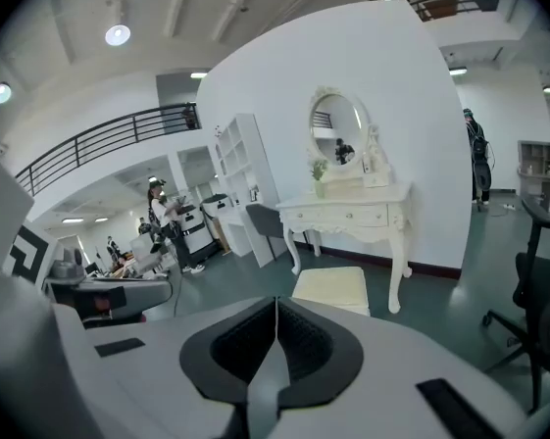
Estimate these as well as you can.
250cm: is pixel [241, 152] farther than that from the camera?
no
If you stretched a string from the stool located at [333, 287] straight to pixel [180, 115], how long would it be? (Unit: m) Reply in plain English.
The direct distance between the stool located at [333, 287] and pixel [180, 115] works out to 4.589m.
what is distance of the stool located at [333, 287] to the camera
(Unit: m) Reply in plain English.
The distance from the camera to the stool located at [333, 287] is 0.666m.
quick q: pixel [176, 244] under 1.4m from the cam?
no
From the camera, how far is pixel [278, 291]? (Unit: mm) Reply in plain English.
Seen from the camera, pixel [278, 291] lies at a depth of 1372mm.
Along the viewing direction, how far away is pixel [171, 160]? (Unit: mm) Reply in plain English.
The depth of pixel [171, 160] is 2905mm.
